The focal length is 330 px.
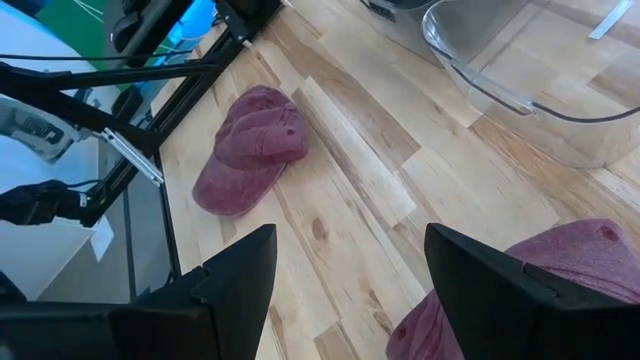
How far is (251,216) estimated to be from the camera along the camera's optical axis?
1.550 feet

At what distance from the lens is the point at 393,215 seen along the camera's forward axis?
0.345m

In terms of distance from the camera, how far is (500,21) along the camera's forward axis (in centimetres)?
33.5

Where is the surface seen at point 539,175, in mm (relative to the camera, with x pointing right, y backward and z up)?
(185, -279, 4)

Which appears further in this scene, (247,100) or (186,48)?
(186,48)

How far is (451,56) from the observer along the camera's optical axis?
0.250 m

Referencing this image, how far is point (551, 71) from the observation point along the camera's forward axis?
11.87 inches

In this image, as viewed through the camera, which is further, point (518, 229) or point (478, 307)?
point (518, 229)

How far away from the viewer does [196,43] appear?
2.568 ft

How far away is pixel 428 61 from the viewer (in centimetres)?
38.7

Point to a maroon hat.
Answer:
[560, 270]

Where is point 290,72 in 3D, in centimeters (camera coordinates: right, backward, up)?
(-5.9, -53.5, 17.8)

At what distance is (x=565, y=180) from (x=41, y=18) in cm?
384.7

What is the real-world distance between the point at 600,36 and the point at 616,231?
20.6 centimetres

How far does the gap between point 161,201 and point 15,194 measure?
11.21 inches

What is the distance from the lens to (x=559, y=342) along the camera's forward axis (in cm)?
5.4

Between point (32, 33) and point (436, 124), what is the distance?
11.863ft

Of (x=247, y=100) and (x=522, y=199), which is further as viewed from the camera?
(x=247, y=100)
